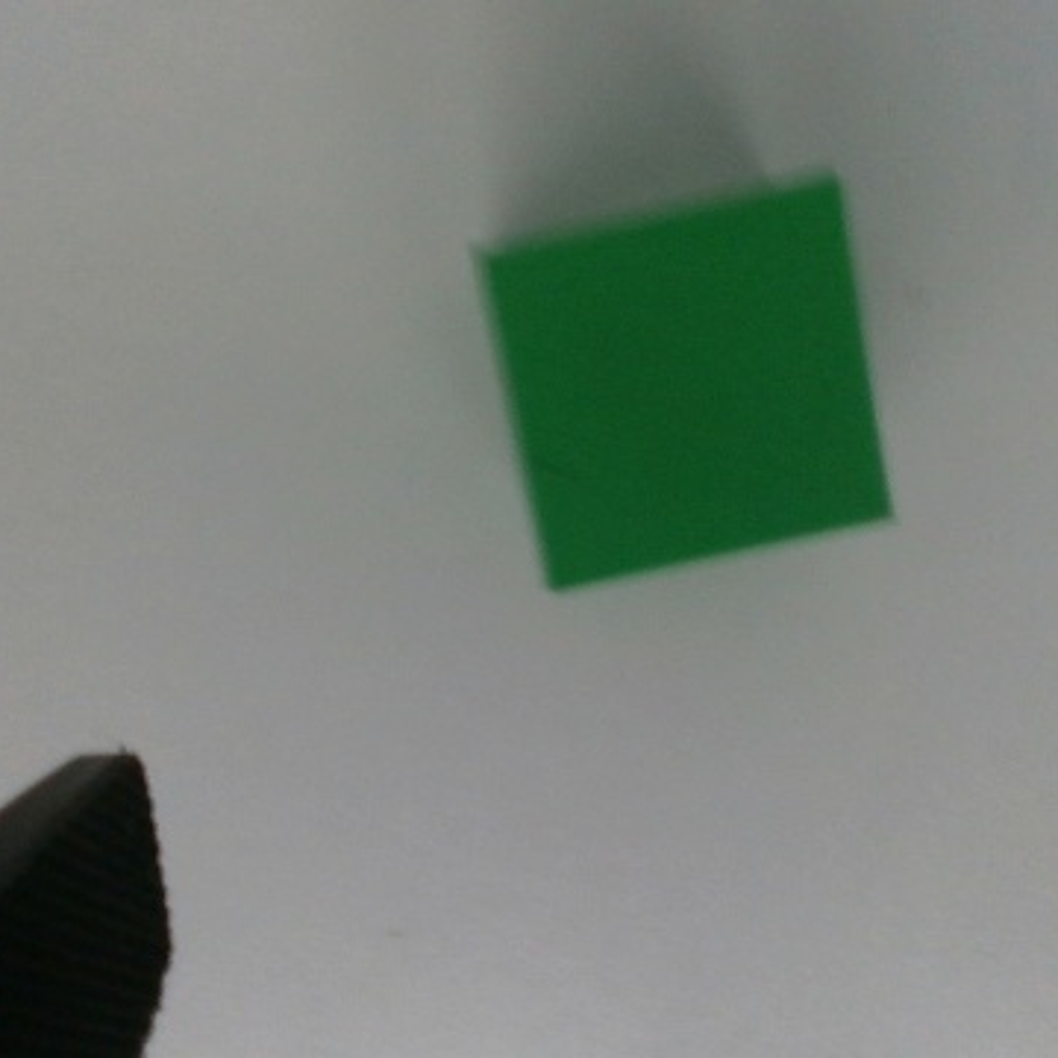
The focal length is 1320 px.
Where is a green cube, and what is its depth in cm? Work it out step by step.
Pixel: (689, 377)
Edges: (514, 421), (861, 344)
Apparent span = sqrt((861 - 514)**2 + (421 - 344)**2) = 355 px
Real span ~ 4.6 cm
Depth = focal length * real span / apparent span = 1320 * 4.6 / 355 = 17.1 cm
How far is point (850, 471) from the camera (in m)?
0.18
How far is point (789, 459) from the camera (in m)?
0.18
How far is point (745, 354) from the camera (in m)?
0.17
